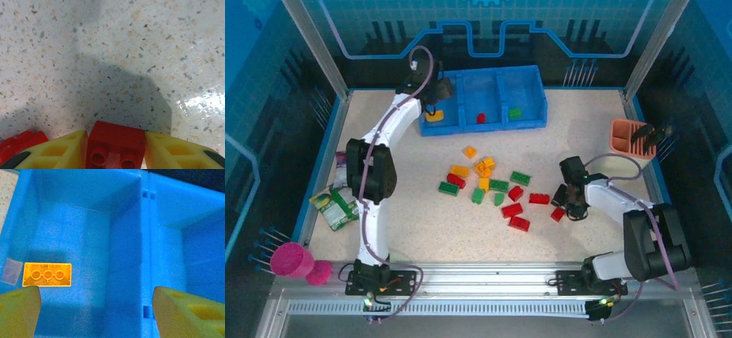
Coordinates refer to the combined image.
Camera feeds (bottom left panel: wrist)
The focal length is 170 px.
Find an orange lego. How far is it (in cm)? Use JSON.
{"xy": [47, 274], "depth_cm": 23.6}
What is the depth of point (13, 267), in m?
0.180
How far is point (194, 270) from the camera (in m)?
0.297
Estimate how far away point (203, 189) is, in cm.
24.2
